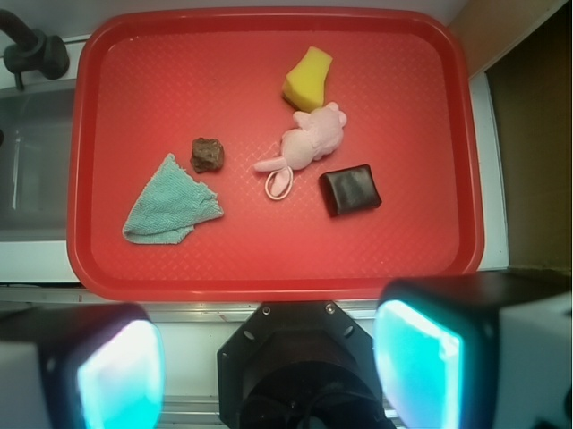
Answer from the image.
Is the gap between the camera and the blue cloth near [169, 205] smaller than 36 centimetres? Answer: Yes.
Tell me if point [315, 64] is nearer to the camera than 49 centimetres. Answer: Yes.
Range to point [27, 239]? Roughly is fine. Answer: About 29 centimetres.
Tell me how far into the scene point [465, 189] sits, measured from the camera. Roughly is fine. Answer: About 29 centimetres.
